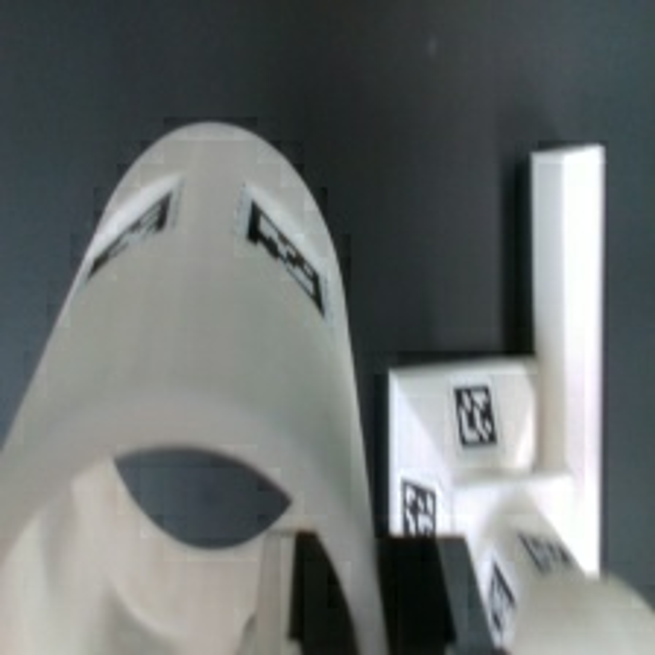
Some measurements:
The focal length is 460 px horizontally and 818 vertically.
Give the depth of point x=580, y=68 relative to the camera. 25.6 centimeters
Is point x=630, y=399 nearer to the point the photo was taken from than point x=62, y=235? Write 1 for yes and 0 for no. 0
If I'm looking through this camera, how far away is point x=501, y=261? 26.5 centimeters
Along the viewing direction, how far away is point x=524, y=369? 26.1 centimeters
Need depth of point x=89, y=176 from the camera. 23.6 centimeters
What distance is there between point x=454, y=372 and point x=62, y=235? 21.2 centimeters
